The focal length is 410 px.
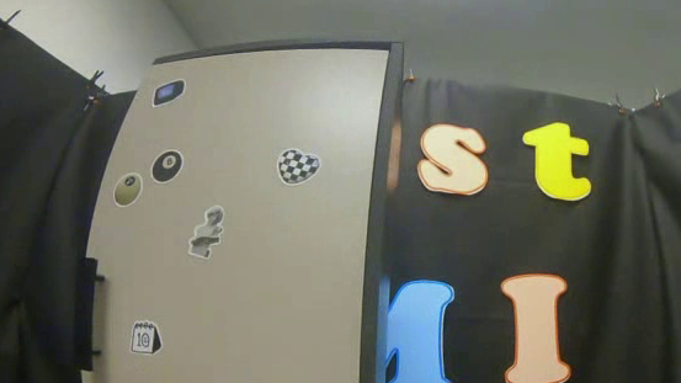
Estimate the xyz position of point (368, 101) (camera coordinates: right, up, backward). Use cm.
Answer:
(3.0, 12.9, -48.7)

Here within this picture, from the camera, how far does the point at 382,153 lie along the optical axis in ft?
1.480

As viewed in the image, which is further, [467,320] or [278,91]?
[467,320]

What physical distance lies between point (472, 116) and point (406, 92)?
21.9cm

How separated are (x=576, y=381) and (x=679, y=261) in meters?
0.397

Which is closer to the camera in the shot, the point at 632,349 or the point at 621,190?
the point at 632,349

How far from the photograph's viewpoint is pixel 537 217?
893mm

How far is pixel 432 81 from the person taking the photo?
1198 millimetres

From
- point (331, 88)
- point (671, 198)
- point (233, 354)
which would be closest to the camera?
point (233, 354)

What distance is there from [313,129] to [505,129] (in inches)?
30.07

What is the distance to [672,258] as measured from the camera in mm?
620

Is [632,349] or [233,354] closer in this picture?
[233,354]

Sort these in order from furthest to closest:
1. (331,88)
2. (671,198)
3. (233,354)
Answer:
(671,198)
(331,88)
(233,354)

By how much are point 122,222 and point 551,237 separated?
895 mm

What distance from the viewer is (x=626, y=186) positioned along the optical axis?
0.859 metres

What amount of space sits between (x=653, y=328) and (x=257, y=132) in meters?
0.863

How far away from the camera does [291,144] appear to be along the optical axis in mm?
467

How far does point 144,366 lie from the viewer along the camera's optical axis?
1.218 ft

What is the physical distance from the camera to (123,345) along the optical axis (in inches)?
15.14

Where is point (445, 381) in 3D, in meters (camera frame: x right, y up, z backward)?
(0.217, -0.463, -0.739)

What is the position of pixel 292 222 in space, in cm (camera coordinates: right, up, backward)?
(-5.2, -3.6, -42.4)

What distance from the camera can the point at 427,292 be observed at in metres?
0.836

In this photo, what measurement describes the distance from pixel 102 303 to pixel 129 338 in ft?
0.209
